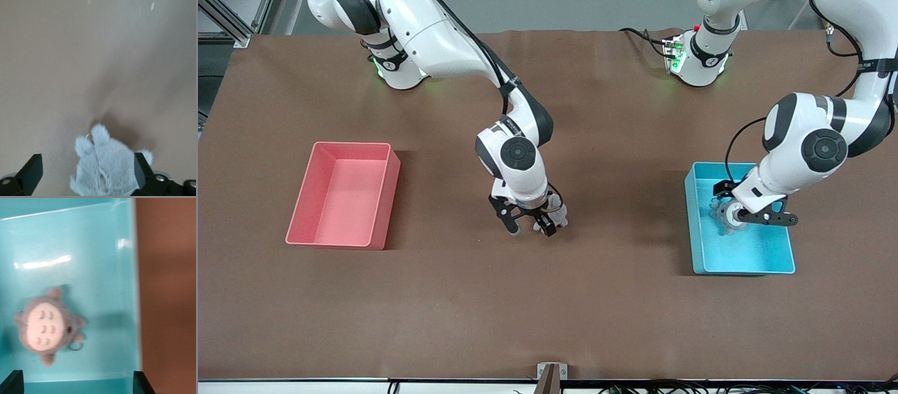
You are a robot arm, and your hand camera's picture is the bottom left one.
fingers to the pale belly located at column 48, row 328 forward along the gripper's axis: 10.2 cm
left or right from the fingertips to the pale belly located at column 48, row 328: left
